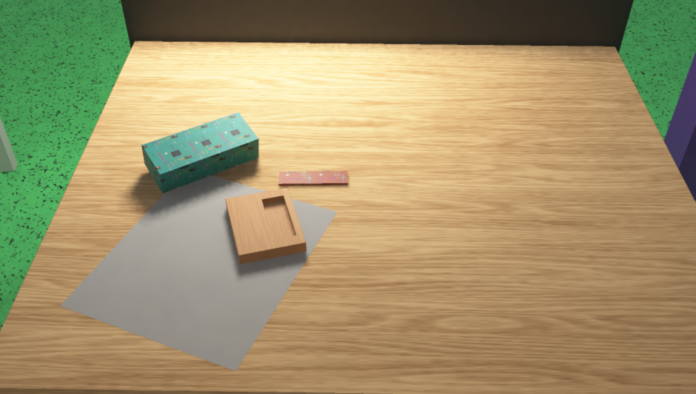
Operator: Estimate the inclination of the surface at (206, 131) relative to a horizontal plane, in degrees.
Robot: 9
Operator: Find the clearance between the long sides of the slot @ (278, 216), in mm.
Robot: 34
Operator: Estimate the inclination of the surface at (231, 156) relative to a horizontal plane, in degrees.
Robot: 81
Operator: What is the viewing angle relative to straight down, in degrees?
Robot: 49
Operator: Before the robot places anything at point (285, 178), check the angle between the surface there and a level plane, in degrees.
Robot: 0
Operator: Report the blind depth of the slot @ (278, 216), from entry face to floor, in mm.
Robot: 10
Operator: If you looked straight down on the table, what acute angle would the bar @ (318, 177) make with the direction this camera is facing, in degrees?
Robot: 88
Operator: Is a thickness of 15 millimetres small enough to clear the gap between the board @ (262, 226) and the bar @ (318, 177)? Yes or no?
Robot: yes
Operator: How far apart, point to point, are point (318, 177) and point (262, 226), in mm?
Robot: 153
